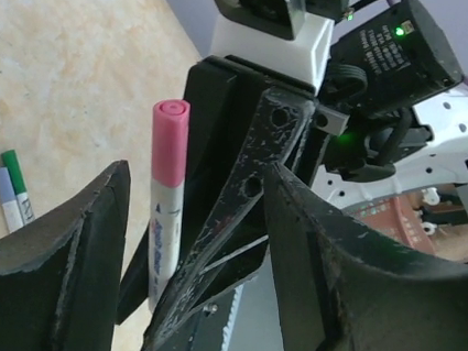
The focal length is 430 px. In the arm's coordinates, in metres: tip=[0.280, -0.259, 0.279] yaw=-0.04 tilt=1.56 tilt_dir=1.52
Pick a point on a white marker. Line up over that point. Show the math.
White marker: at (170, 131)
Where the gripper would land: (179, 182)
Offset right in the image: about -0.018 m
Offset up in the image: about 0.006 m
Image right, in the arm's axes = (cos(yaw), sin(yaw)) = (cos(-0.04), sin(-0.04)) = (0.999, -0.040)
Image up, in the arm's axes = (-sin(yaw), cos(yaw)) = (0.040, 0.999)
Move = offset right * image right + offset up * image up = -0.018 * (0.999, -0.040) + 0.006 * (0.040, 0.999) = (-0.018, 0.007) m
New position = tip + move = (0.280, -0.259) + (-0.018, 0.007) = (0.262, -0.252) m
Length of the move = sqrt((-0.018)^2 + 0.007^2) = 0.019 m
Lined up already (within 0.02 m)? 0.019 < 0.02, so yes
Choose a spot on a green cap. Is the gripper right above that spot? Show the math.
Green cap: at (8, 156)
Where the gripper would land: (179, 182)
Offset right in the image: about 0.035 m (as if seen from straight overhead; perspective puts the point's pixel left of the landing spot)
Offset up in the image: about 0.135 m
Image right, in the arm's axes = (cos(yaw), sin(yaw)) = (cos(-0.04), sin(-0.04)) = (0.999, -0.040)
Image up, in the arm's axes = (-sin(yaw), cos(yaw)) = (0.040, 0.999)
Move = offset right * image right + offset up * image up = 0.035 * (0.999, -0.040) + 0.135 * (0.040, 0.999) = (0.040, 0.133) m
New position = tip + move = (0.280, -0.259) + (0.040, 0.133) = (0.320, -0.126) m
Length of the move = sqrt(0.040^2 + 0.133^2) = 0.139 m
Lined up (within 0.02 m)? 0.139 >= 0.02, so no
